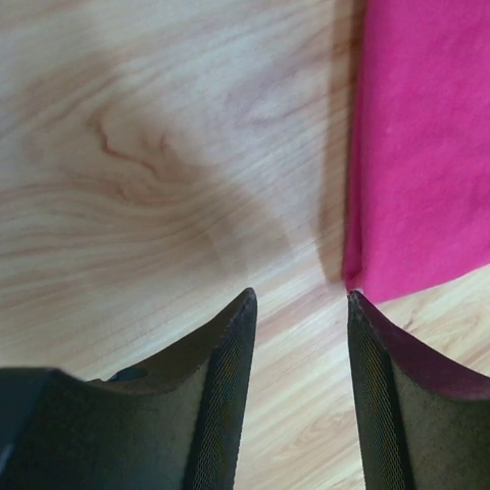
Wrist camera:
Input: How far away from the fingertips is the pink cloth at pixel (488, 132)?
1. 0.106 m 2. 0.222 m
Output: 1.
